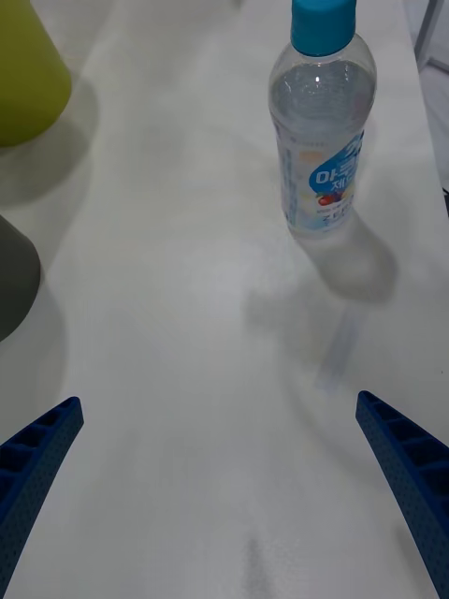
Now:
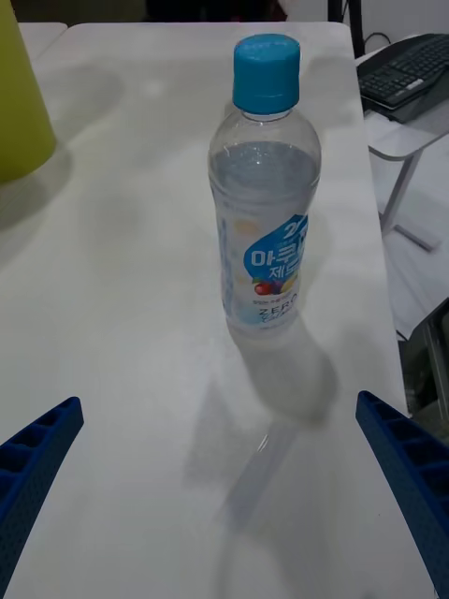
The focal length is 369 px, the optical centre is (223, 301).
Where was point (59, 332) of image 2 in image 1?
[147, 268]
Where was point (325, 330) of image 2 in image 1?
[379, 219]
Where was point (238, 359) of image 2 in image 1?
[306, 261]
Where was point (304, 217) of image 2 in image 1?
[361, 132]
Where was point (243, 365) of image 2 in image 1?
[312, 265]
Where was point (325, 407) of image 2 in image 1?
[389, 287]
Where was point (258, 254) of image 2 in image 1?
[323, 174]
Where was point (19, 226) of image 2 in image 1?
[73, 177]
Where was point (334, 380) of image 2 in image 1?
[394, 263]
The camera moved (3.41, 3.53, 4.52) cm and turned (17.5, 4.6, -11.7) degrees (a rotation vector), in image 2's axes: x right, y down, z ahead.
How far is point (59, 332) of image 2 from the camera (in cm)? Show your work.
Match in image 1: (147, 268)
Lens distortion: small
Without the rotation = (147, 268) rotated by (-17.5, -4.6, 11.7) degrees = (111, 363)
Shift in x = 111 − 59 = 52 px
Pixels from centre = 111 − 223 = -112 px
Depth = (focal length × move right − pixels from centre × move ahead) / shift = (369 × 3.41 − (-112) × 4.52) / 52 = (1258.29 − (-506.24)) / 52 = 1764.53 / 52 = 33.9 cm
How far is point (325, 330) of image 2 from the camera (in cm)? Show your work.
Match in image 1: (379, 219)
Lens distortion: small
Without the rotation = (379, 219) rotated by (-17.5, -4.6, 11.7) degrees = (346, 362)
Shift in y = 362 − 330 = 32 px
Pixels from centre = 362 − 301 = 61 px
Depth = (focal length × move down − pixels from centre × move ahead) / shift = (369 × 3.53 − 61 × 4.52) / 32 = (1302.57 − 275.72) / 32 = 1026.85 / 32 = 32.1 cm
